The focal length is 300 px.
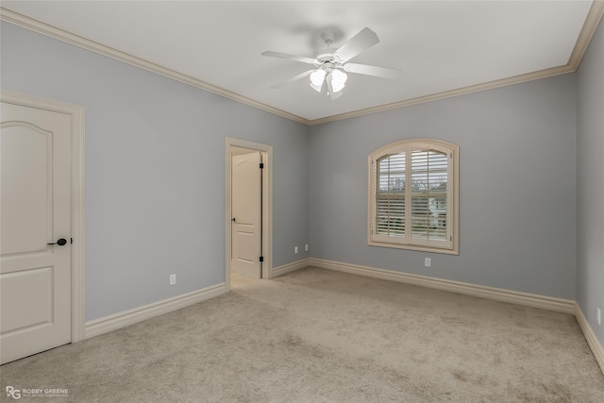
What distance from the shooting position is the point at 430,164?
435 cm

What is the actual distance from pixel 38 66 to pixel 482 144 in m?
4.82

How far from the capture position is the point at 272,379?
7.13 ft

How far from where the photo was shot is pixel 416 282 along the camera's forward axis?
448 centimetres

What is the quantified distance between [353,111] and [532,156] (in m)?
2.58

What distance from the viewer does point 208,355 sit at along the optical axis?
8.22 ft

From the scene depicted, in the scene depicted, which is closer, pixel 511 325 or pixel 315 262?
pixel 511 325

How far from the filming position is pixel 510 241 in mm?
3742

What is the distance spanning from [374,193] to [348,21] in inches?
114

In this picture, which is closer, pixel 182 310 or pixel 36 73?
pixel 36 73

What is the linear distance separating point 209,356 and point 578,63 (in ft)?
15.3

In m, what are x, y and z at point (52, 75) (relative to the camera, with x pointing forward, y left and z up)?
(2.61, 2.18, 1.10)

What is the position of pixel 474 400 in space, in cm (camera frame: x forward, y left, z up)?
(194, -112, -129)

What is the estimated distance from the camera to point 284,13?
7.88 ft

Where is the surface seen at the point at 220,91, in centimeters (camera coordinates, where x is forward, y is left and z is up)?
(399, 109, 147)

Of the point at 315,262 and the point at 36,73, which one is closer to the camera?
the point at 36,73

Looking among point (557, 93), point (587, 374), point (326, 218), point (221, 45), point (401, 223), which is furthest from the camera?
point (326, 218)

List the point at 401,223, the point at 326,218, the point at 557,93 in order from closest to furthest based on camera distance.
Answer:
the point at 557,93 < the point at 401,223 < the point at 326,218

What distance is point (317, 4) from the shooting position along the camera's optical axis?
2.28 metres

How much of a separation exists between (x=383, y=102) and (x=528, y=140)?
1927 millimetres

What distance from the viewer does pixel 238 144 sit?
4.29 metres

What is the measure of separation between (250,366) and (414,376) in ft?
4.08

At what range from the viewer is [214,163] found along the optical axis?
3961 millimetres
